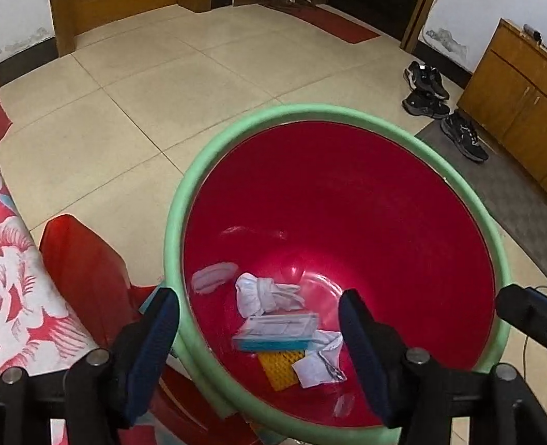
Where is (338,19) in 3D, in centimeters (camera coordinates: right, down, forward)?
(47.8, -144.1, 191.0)

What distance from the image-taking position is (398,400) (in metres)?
0.066

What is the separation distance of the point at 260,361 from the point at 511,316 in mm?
292

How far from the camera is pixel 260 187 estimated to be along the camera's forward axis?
11.40 inches

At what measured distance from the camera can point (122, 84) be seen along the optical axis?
1099 millimetres

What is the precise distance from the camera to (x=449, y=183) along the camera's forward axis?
238mm

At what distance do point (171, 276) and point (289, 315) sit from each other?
236mm

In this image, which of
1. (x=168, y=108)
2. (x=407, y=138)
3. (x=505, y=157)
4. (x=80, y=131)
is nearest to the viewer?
(x=407, y=138)

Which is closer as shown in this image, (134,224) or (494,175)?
(134,224)

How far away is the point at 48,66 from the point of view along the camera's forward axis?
3.681ft

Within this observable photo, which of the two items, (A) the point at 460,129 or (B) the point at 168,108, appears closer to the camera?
(B) the point at 168,108

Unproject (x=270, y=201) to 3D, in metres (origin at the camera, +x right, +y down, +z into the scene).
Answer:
(-0.003, -0.021, 0.320)

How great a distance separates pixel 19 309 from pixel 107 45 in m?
1.651

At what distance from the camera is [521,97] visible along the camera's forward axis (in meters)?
1.028

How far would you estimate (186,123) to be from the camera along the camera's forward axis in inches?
39.93

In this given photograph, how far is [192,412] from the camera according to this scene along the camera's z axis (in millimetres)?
317

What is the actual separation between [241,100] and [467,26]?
5.061 feet
